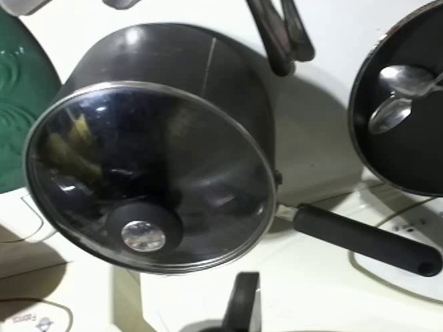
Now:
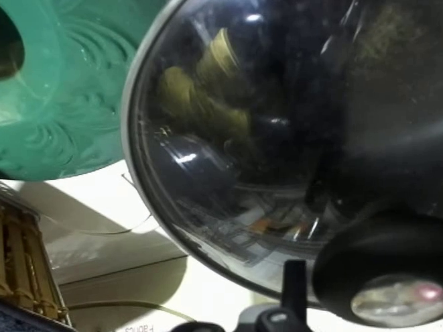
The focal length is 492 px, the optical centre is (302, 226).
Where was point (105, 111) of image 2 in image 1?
[13, 154]
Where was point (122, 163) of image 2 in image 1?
[22, 189]
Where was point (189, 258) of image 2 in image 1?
[68, 265]
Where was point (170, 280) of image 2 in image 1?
[52, 281]
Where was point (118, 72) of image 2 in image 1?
[24, 133]
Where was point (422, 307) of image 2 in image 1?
[153, 240]
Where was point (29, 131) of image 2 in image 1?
out of view
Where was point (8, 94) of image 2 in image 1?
out of view
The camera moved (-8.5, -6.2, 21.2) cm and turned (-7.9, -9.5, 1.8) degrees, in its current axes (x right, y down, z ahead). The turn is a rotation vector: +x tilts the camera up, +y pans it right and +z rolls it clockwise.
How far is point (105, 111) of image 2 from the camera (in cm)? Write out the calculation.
Match in image 1: (13, 154)
Lens distortion: small
With the camera's turn undone = (13, 154) rotated by (7.9, 9.5, -1.8) degrees = (105, 99)
Disparity in y = 99 - 111 = -12 px
Pixels from centre = 99 - 226 = -127 px
Depth = (focal length · move down - pixels from centre · move ahead) / disparity = (492 · (-6.2) - (-127) · 21.2) / (-12) = (-3050.4 - (-2692.4)) / (-12) = -358 / (-12) = 29.8 cm
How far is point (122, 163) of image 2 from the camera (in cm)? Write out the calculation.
Match in image 1: (22, 189)
Lens distortion: small
With the camera's turn undone = (22, 189) rotated by (7.9, 9.5, -1.8) degrees = (116, 132)
Disparity in y = 132 - 163 = -31 px
Pixels from centre = 132 - 226 = -94 px
Depth = (focal length · move down - pixels from centre · move ahead) / disparity = (492 · (-6.2) - (-94) · 21.2) / (-31) = (-3050.4 - (-1992.8)) / (-31) = -1057.6 / (-31) = 34.1 cm
